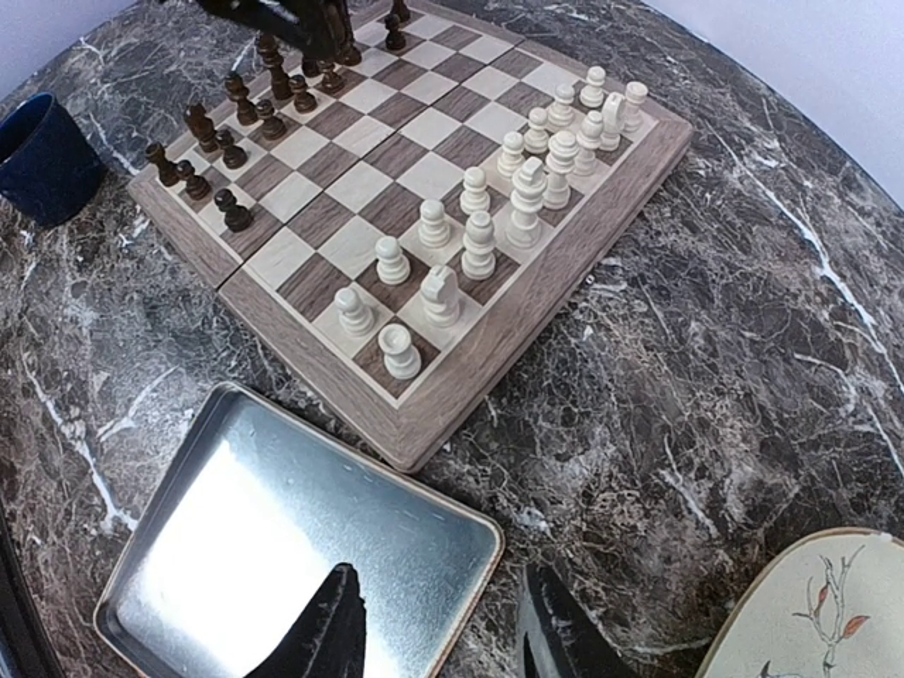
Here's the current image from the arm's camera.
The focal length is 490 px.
Input: Is the dark pawn seen at [236, 215] on the gripper's right or left side?
Output: left
Input: Estimate the vertical offset, in the gripper frame, from the end-effector axis to the board seen at [425, 112]. (Unit: inches)
Output: 3.8 up
Input: What distance lies between the grey tray seen at [264, 502] and the tips of the gripper in inches? Just the number.
Output: 6.4
Input: Homework: given the wrist camera view, must the robot's hand move up or down to point directly at the dark pawn seen at [236, 215]?
Output: up
